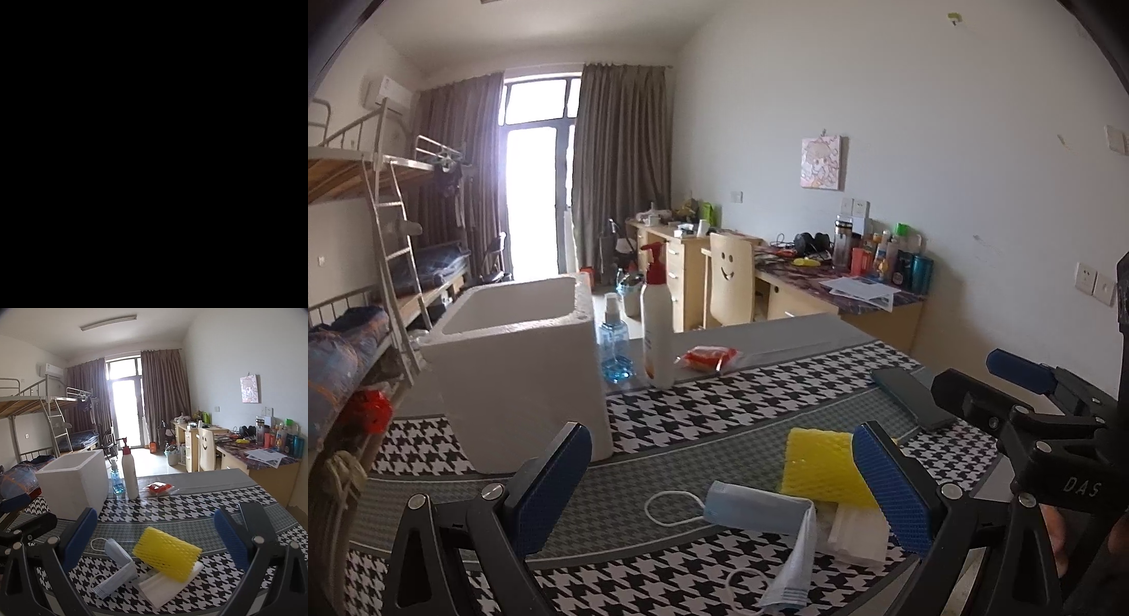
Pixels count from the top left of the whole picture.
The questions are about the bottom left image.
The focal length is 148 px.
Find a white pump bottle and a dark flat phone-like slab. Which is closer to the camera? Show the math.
White pump bottle: pixel (130, 475), depth ≈ 44.1 cm
Dark flat phone-like slab: pixel (255, 520), depth ≈ 29.2 cm
Depths: 29.2 < 44.1
Closer to the camera: dark flat phone-like slab
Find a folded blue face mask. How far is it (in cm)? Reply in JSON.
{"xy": [120, 577], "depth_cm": 18.1}
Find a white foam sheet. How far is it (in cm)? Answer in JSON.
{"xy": [169, 586], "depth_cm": 18.4}
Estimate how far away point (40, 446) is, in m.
2.43
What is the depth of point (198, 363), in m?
2.37
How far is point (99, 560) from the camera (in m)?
0.25
